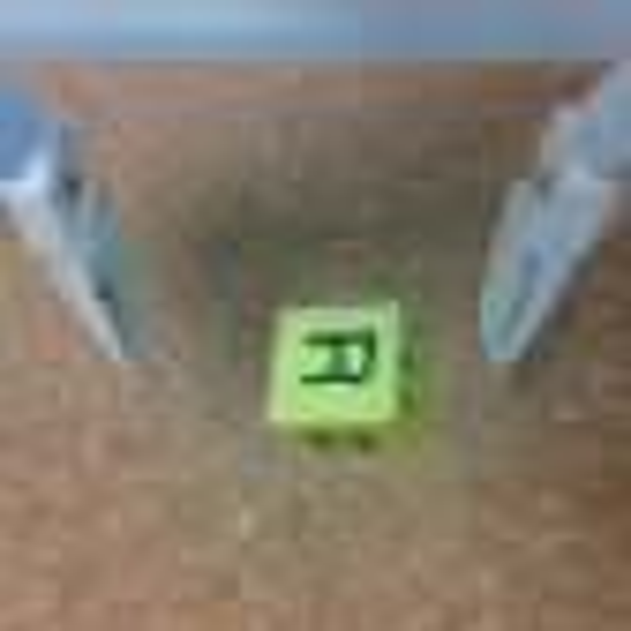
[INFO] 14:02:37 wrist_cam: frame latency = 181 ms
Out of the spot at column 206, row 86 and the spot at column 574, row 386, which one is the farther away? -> the spot at column 206, row 86
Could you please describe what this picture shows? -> A small yellow-green cube marked with dark characters sits on a speckled brown surface between two pale gripper fingers.
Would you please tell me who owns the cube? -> I can't tell from the photo.
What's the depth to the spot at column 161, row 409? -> 257 mm
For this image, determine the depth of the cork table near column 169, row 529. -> 238 mm
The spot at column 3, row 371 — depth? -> 283 mm
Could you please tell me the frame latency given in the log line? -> The frame latency in the log line is 181 ms.
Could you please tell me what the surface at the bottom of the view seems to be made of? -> It seems to be made of cork or a similar speckled material.
